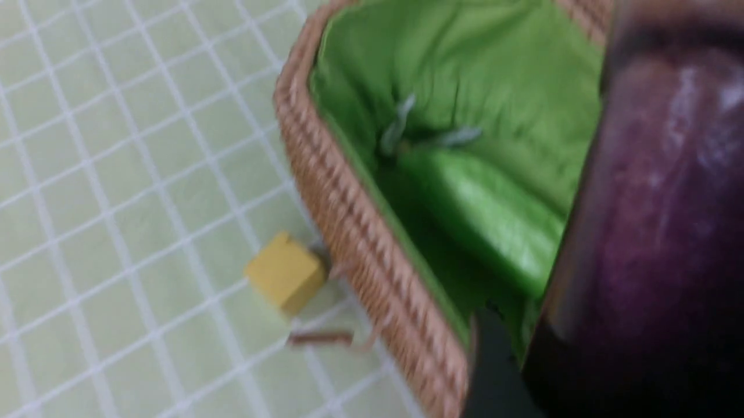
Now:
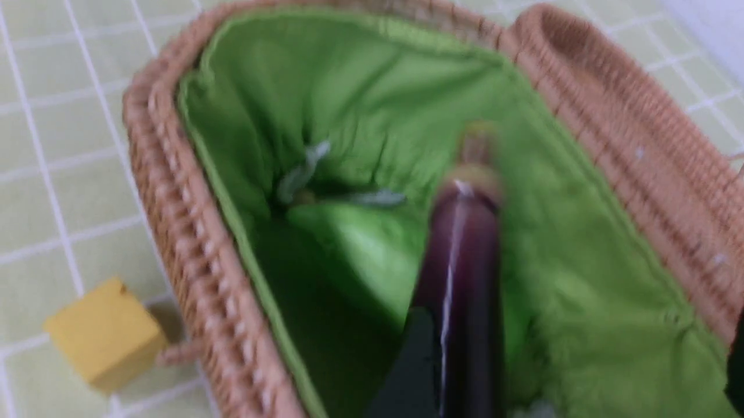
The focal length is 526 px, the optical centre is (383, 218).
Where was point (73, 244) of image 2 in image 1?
[245, 212]
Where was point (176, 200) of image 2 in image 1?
[322, 165]
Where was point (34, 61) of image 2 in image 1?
[181, 76]
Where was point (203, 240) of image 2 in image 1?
[345, 190]
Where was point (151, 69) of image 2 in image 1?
[288, 72]
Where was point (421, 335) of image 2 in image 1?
on the gripper
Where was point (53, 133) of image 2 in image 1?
[209, 130]
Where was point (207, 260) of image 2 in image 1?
[350, 204]
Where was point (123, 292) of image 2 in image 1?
[288, 242]
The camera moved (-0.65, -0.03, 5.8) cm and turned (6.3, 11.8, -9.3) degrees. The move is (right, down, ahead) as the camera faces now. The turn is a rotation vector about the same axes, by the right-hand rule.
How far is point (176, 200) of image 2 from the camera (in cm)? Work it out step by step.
Same point in image 1: (322, 165)
Lens distortion: small
Without the rotation = (322, 165) rotated by (-6.3, -11.8, 9.3) degrees = (214, 203)
Shift in x = 214 - 176 = 38 px
Pixels from centre = 214 - 383 = -169 px
Depth = (focal length * move right - pixels from centre * move ahead) / shift = (526 * (-0.65) - (-169) * 5.8) / 38 = (-341.9 - (-980.2)) / 38 = 638.3 / 38 = 16.8 cm
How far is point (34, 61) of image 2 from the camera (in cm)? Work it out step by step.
Same point in image 1: (181, 76)
Lens distortion: small
Without the rotation = (181, 76) rotated by (-6.3, -11.8, 9.3) degrees = (77, 83)
Shift in x = 77 - 34 = 43 px
Pixels from centre = 77 - 383 = -306 px
Depth = (focal length * move right - pixels from centre * move ahead) / shift = (526 * (-0.65) - (-306) * 5.8) / 43 = (-341.9 - (-1774.8)) / 43 = 1432.9 / 43 = 33.3 cm
